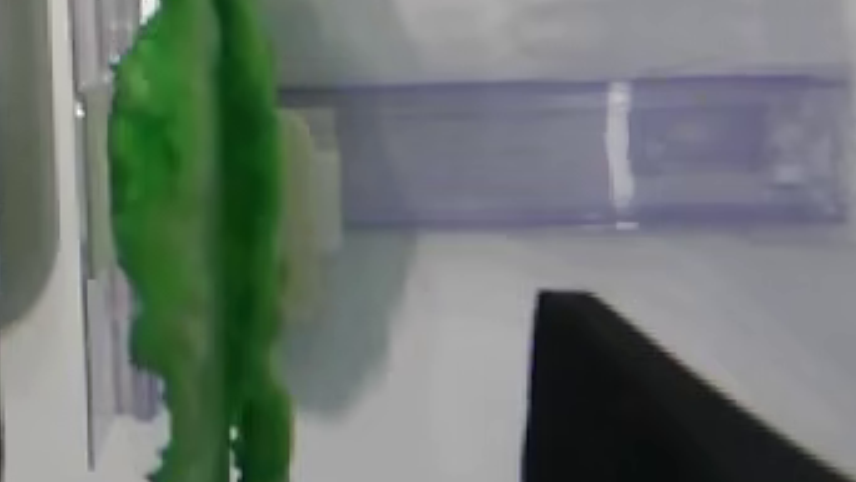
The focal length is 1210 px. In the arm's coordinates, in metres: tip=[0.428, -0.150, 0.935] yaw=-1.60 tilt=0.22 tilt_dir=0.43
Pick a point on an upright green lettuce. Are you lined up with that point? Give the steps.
Upright green lettuce: at (203, 285)
Spot straight below the gripper: (298, 220)
Offset right in the picture ~ -0.012 m
Offset up in the picture ~ -0.003 m
Picture right, in the arm's axes = (cos(yaw), sin(yaw)) = (cos(-1.60), sin(-1.60)) = (-0.029, -1.000)
Picture up, in the arm's axes = (-sin(yaw), cos(yaw)) = (1.000, -0.029)
Move = offset right * picture right + offset up * picture up = -0.012 * (-0.029, -1.000) + (-0.003) * (1.000, -0.029) = (-0.003, 0.012) m
Target = tip + move = (0.428, -0.150) + (-0.003, 0.012) = (0.425, -0.138) m
Length of the move = sqrt((-0.003)**2 + 0.012**2) = 0.012 m
Lined up (within 0.02 m)? 0.012 < 0.02, so yes
